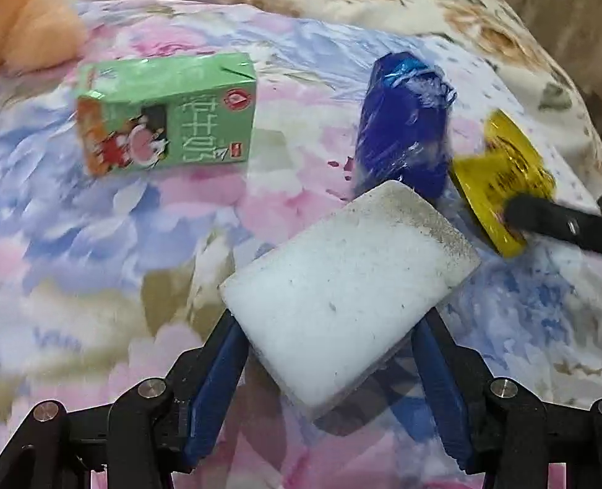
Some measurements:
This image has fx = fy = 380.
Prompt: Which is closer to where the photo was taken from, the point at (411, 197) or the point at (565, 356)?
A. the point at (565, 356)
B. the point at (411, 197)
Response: B

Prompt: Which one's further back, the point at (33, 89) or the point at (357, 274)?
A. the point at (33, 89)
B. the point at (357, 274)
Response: A

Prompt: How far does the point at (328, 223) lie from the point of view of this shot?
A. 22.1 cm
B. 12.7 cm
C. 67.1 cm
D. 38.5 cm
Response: B

